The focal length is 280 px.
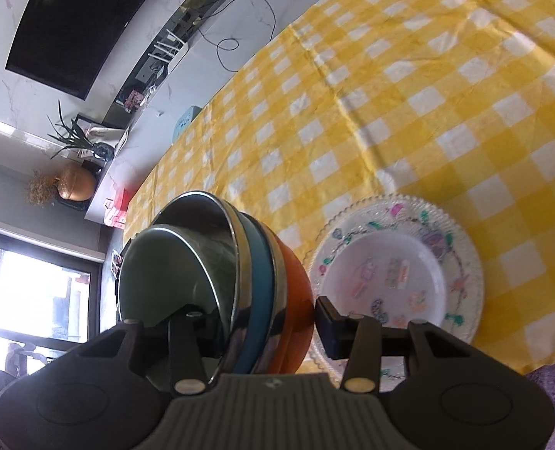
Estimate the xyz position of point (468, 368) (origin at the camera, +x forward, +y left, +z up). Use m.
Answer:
(0.053, -0.048, -0.035)

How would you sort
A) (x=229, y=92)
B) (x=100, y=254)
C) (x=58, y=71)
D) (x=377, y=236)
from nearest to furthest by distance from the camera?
(x=377, y=236) → (x=229, y=92) → (x=58, y=71) → (x=100, y=254)

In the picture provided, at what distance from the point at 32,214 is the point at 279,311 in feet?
8.907

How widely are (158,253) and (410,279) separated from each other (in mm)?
163

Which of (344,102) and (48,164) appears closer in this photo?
(344,102)

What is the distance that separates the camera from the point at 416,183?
214mm

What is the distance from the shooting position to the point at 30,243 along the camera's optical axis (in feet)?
5.974

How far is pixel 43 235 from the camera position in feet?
6.189

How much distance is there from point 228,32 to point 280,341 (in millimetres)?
1539

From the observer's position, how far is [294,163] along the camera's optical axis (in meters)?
0.319

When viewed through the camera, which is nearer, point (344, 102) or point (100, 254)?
point (344, 102)

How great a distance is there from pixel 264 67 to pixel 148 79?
153.2cm

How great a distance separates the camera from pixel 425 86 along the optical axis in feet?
0.749

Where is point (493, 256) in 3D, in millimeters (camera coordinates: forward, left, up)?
(157, -148, -20)

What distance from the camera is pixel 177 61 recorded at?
51.86 inches

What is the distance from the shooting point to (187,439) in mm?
38

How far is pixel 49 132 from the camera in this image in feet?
5.122
